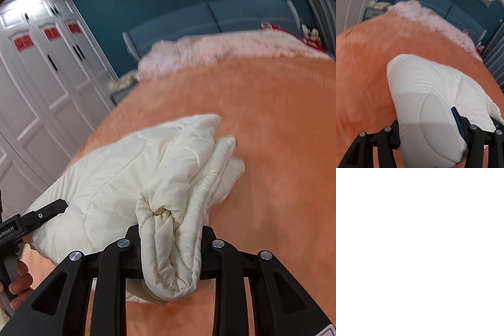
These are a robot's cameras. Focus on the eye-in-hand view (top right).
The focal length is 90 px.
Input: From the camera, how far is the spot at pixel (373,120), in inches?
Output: It's 6.7 in away.
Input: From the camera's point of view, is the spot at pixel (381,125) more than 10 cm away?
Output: Yes
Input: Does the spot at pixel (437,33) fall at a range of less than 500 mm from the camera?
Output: No
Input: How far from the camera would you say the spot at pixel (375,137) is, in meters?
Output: The spot at pixel (375,137) sits about 0.067 m away.
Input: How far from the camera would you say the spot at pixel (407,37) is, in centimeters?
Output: 54.4 cm or so.
